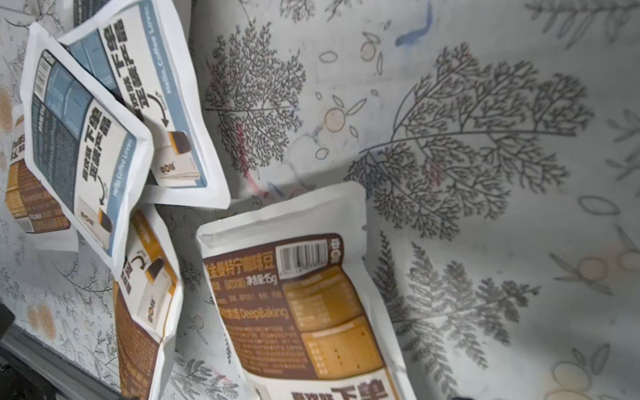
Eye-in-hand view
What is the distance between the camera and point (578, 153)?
Looks like 10.4 centimeters.
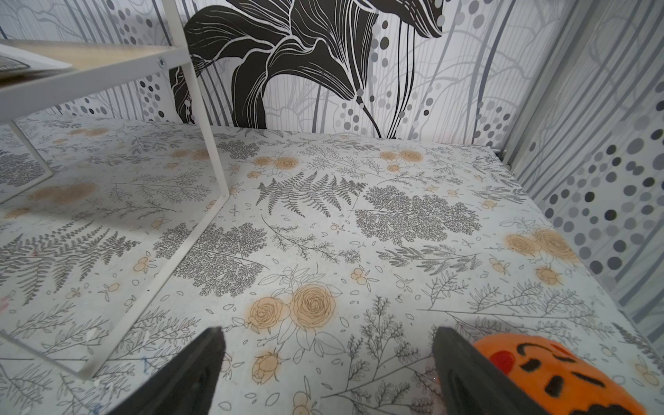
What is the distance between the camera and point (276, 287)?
Looks like 21.9 centimeters.
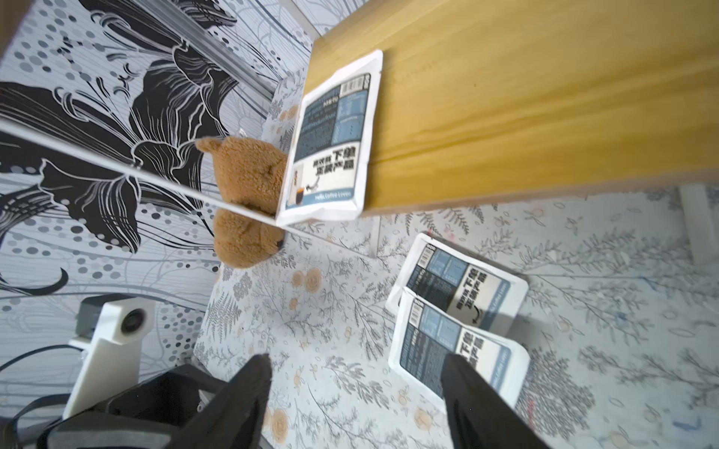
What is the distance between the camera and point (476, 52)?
Looks like 14.8 centimeters.
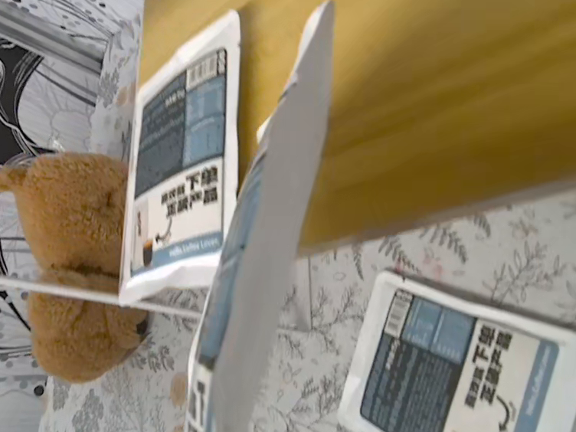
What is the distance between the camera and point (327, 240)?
Looks like 19.3 centimeters.
